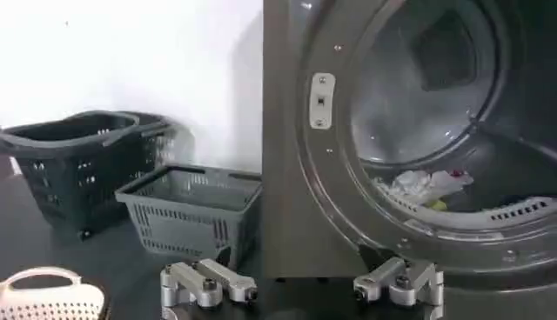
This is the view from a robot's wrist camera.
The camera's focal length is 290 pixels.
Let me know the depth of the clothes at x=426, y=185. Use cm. approximately 9.3 cm
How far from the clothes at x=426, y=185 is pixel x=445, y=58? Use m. approximately 0.053 m
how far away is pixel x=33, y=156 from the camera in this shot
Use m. approximately 0.097 m
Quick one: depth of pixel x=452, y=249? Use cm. approximately 5.5 cm
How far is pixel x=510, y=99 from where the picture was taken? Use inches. approximately 3.9 in
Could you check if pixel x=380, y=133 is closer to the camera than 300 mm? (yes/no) yes
